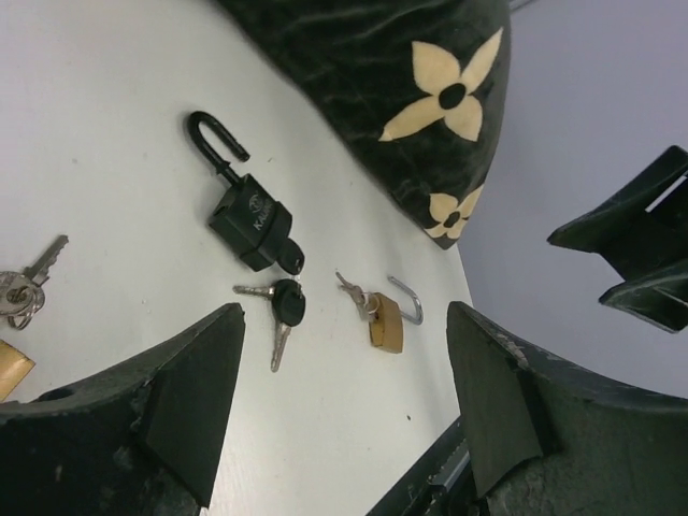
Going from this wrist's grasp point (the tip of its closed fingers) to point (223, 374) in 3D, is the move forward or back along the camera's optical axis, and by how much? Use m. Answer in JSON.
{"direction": "back", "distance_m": 0.025}

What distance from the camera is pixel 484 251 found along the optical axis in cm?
82.7

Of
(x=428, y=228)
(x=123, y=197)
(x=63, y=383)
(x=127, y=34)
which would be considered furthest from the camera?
(x=428, y=228)

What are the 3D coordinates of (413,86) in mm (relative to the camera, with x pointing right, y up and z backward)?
(65, 176, -430)

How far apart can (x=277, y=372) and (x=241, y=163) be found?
0.161m

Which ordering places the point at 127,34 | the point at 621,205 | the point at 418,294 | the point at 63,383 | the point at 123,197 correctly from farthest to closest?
1. the point at 418,294
2. the point at 621,205
3. the point at 127,34
4. the point at 123,197
5. the point at 63,383

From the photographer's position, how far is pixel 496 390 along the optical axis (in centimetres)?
9.8

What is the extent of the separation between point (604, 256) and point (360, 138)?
0.883 feet

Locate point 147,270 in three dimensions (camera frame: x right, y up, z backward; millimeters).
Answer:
(-114, -7, -235)

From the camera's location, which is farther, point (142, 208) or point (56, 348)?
point (142, 208)

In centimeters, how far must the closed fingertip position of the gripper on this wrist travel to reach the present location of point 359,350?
26.1

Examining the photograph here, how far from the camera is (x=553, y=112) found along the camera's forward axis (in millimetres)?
760

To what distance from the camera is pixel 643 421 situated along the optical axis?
1.94 inches

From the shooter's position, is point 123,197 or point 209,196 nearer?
point 123,197

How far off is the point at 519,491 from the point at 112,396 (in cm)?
8.1

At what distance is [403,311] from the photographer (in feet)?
1.658

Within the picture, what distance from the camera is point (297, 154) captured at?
15.68 inches

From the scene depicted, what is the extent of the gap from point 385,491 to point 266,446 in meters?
0.159

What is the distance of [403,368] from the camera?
468mm

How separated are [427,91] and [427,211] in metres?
0.183

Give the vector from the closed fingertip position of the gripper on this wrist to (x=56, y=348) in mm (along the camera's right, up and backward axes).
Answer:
(-129, -22, -36)

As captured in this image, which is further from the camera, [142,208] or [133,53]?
[133,53]

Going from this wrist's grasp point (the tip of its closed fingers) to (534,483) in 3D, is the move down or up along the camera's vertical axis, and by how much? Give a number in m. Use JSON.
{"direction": "down", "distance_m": 0.024}

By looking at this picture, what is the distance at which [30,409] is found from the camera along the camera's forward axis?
63 millimetres

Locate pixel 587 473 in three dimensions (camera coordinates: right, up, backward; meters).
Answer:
(0.036, -0.033, -0.062)

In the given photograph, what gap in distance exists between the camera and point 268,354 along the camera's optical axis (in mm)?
297

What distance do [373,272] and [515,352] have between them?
0.372 m
